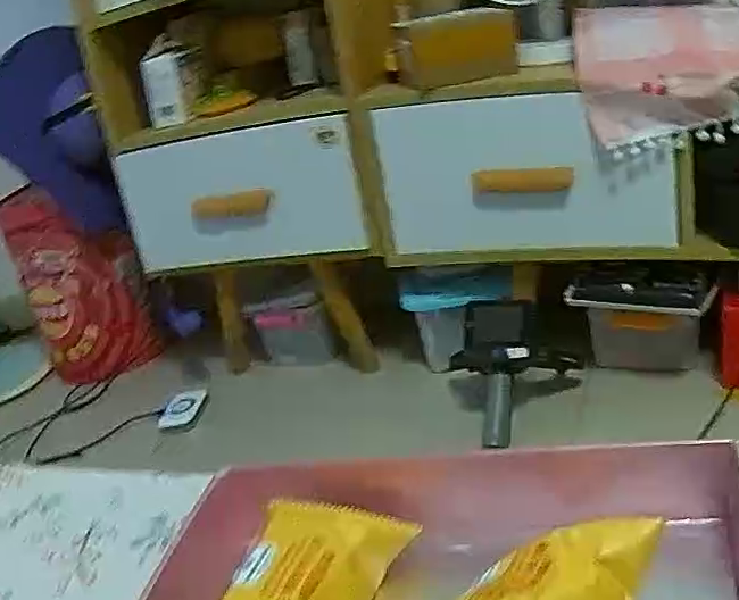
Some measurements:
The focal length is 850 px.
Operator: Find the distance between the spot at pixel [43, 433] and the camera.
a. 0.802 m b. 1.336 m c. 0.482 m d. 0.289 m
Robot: b
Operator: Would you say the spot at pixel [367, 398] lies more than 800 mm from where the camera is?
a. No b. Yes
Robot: b
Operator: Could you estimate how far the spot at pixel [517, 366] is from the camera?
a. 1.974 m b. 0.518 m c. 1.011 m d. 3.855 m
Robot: c
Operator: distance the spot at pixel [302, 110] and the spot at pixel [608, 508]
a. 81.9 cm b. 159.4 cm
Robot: a
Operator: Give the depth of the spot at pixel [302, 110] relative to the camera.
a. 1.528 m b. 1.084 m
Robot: b
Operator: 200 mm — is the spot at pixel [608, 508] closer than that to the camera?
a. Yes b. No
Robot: b
